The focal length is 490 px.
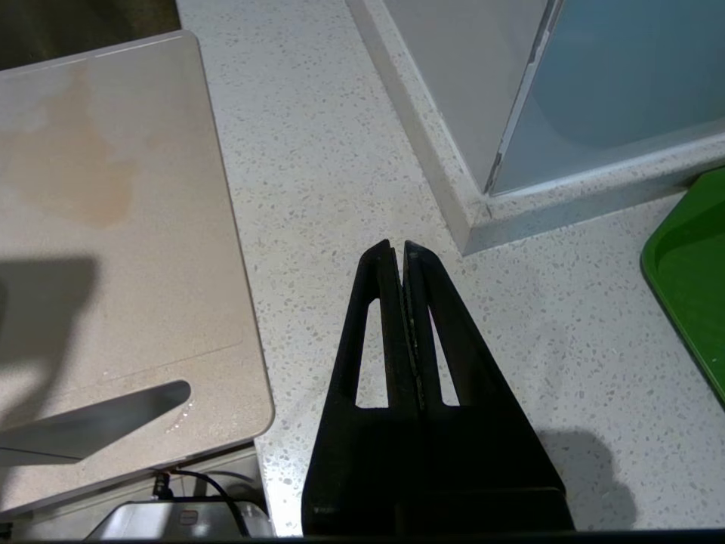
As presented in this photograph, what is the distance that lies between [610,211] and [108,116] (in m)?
0.430

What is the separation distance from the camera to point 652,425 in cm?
31.3

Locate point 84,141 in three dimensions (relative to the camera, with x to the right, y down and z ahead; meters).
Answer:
(-0.241, -0.113, 0.415)

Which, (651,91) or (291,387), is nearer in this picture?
(651,91)

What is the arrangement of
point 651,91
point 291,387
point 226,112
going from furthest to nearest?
point 226,112
point 291,387
point 651,91

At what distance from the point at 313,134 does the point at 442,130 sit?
11.7cm

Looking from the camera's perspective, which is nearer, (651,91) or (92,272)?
(651,91)

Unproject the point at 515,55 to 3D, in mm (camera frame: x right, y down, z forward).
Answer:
(75, -106, 240)

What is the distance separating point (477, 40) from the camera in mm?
271

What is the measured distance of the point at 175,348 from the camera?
0.339 metres

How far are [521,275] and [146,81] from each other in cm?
37.2

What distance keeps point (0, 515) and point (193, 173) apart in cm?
27.1

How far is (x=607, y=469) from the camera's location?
303 mm

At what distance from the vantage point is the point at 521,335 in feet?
1.115

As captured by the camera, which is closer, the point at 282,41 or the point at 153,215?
the point at 153,215

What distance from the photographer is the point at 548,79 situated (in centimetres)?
24.3

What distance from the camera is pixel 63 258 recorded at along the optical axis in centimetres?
36.9

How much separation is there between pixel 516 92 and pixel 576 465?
8.91 inches

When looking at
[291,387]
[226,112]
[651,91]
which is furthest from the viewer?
[226,112]

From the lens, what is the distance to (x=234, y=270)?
36.4 cm

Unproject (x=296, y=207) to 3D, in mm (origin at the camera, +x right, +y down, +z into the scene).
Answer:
(-53, -52, 387)

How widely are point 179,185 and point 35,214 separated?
11.8 centimetres

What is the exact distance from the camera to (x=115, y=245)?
14.69 inches
